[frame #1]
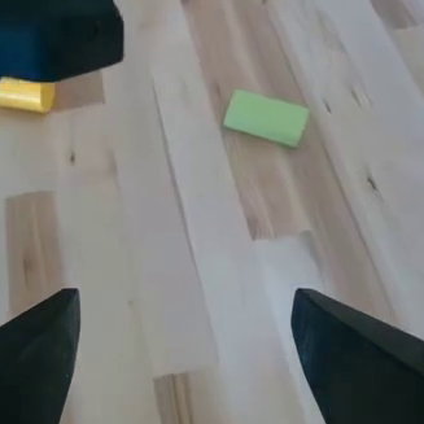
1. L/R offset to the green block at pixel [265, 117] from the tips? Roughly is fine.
right by 8 cm
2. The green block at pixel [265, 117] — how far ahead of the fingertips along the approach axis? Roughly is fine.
25 cm
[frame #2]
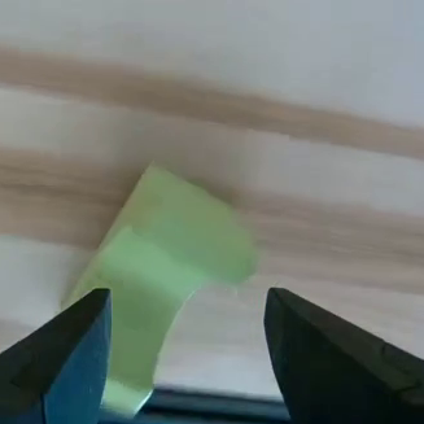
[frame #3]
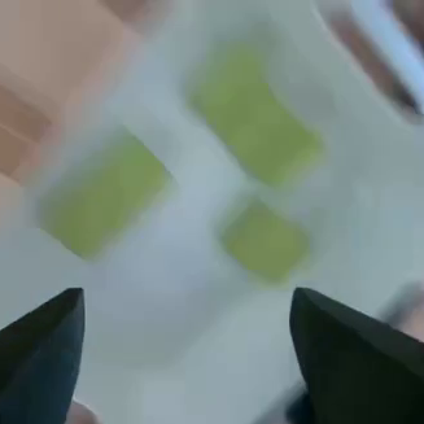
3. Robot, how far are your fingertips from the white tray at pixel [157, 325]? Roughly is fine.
14 cm
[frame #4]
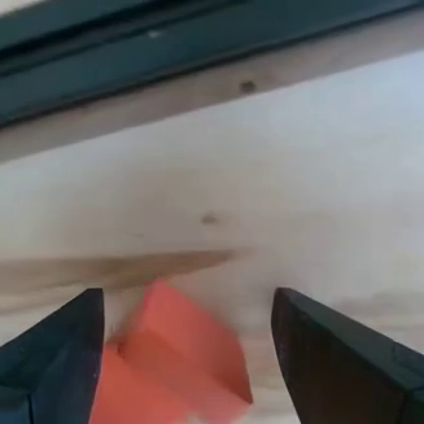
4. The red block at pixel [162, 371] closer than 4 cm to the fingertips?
yes
